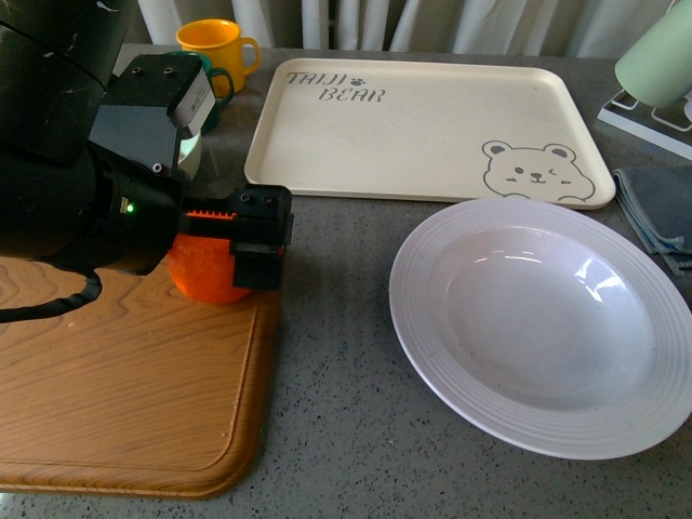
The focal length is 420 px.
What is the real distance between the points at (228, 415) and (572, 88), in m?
0.58
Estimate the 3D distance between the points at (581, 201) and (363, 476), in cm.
35.0
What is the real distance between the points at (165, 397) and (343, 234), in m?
0.20
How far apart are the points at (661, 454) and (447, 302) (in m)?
0.17
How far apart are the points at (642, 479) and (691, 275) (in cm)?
20.6
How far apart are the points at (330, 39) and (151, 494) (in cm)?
64.7
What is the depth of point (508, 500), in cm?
26.7
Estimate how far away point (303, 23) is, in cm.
63.7
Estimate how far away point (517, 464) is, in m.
0.28
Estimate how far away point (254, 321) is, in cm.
32.4
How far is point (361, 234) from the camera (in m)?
0.40
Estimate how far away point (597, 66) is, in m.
0.62
